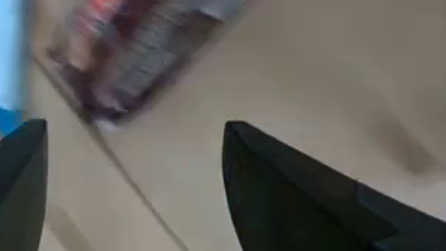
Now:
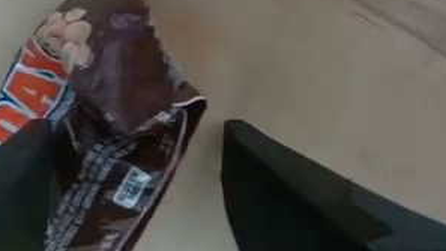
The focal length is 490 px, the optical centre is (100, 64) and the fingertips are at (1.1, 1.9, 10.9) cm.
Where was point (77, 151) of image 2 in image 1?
out of view
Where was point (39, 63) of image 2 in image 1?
out of view
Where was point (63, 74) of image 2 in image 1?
out of view
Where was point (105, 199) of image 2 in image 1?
[198, 8]
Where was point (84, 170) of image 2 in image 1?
out of view
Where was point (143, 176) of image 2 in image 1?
out of view
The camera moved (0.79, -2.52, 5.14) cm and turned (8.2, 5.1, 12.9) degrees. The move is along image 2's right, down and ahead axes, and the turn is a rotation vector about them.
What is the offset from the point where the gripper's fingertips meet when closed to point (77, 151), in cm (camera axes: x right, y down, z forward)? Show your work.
Match in image 1: out of view, so can't triangulate
Estimated depth ≈ 9.9 cm
Right of the camera = (x - centre x) · depth / focal length = (77 - 100) · 9.9 / 490 = -0.5 cm
Down from the camera = (y - centre y) · depth / focal length = (151 - 64) · 9.9 / 490 = 1.8 cm
From the fingertips = (right, down, depth) - fingertips = (-0.5, 1.8, 9.9) - (1.1, 1.9, 10.9) = (-1.6, -0.1, -1.0) cm
Would the fingertips close on that exact spot? yes
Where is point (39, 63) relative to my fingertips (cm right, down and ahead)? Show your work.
Match in image 1: out of view, so can't triangulate
Estimated depth ≈ 10.6 cm
Right of the camera = (x - centre x) · depth / focal length = (39 - 100) · 10.6 / 490 = -1.3 cm
Down from the camera = (y - centre y) · depth / focal length = (63 - 64) · 10.6 / 490 = 0.0 cm
From the fingertips = (right, down, depth) - fingertips = (-1.3, 0.0, 10.6) - (1.1, 1.9, 10.9) = (-2.4, -1.9, -0.3) cm
Would the fingertips close on that exact spot? no
